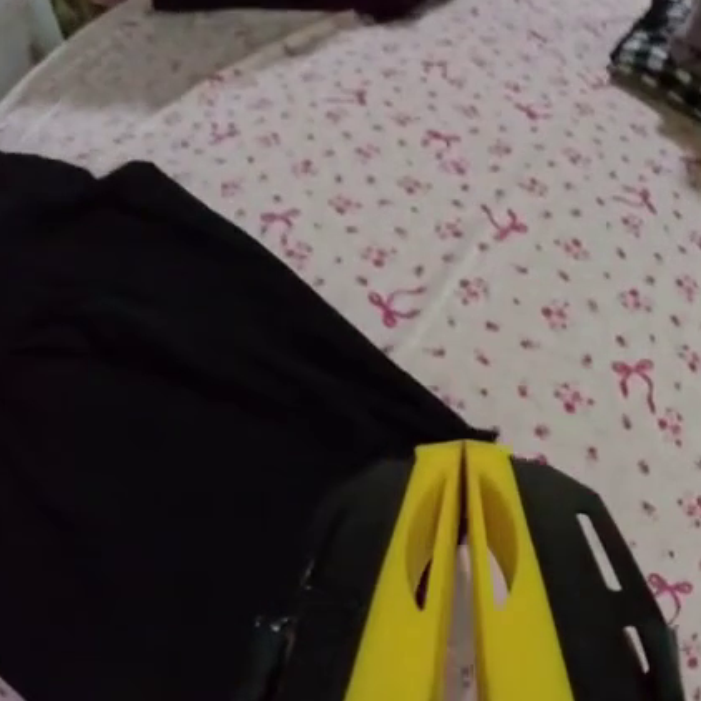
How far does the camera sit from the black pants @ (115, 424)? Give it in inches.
12
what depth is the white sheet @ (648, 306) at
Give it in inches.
12
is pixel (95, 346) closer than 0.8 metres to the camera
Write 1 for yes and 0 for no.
1
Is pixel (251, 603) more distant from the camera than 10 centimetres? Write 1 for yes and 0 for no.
1
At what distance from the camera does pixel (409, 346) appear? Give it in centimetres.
31
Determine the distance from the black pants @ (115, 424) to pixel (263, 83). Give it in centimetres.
39
